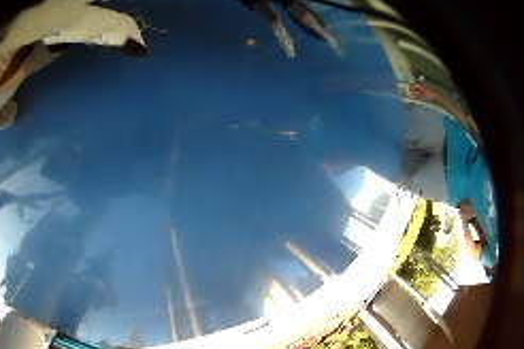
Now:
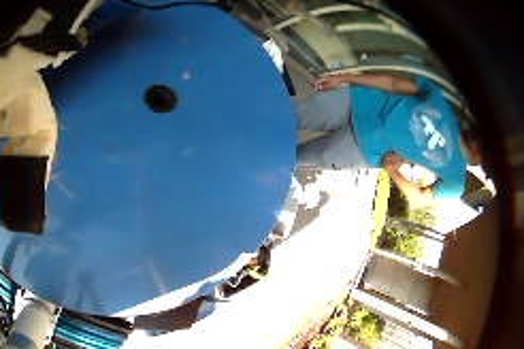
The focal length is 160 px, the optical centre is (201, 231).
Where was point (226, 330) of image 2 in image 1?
hidden
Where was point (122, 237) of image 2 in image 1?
[187, 249]
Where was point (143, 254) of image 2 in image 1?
[217, 281]
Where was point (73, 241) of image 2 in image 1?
[73, 246]
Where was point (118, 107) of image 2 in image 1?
out of view
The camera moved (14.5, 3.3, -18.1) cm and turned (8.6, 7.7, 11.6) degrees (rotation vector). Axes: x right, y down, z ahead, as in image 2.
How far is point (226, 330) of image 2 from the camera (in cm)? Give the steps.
Same point in image 1: hidden, so can't triangulate
Estimated depth ≈ 198.9 cm
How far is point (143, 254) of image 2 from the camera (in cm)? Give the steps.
Same point in image 1: (217, 281)
Lens distortion: small
Without the rotation = (217, 281) rotated by (-8.6, -7.7, -11.6) degrees = (209, 306)
Shift in x = 209 − 143 = 66 px
Pixels from centre = 209 − 201 = 8 px
Depth = (focal length × move right − pixels from centre × move ahead) / shift = (160 × 14.5 − 8 × (-18.1)) / 66 = (2320 − (-144.8)) / 66 = 2464.8 / 66 = 37.3 cm
